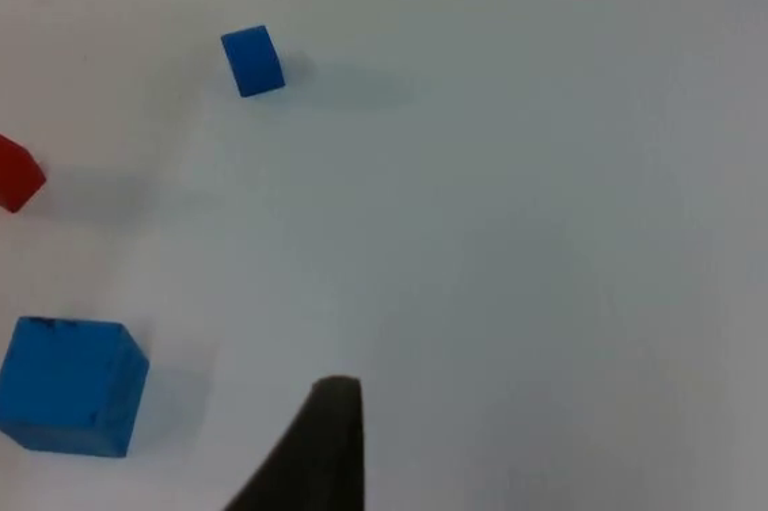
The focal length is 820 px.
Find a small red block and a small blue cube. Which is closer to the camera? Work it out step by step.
Small red block: pixel (2, 168), depth: about 45.7 cm
Small blue cube: pixel (71, 378), depth: about 37.3 cm
Compare the depths: 37.3 < 45.7
Closer to the camera: small blue cube
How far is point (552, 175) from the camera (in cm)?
48.3
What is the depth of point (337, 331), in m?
0.43
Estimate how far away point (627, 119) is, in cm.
50.3
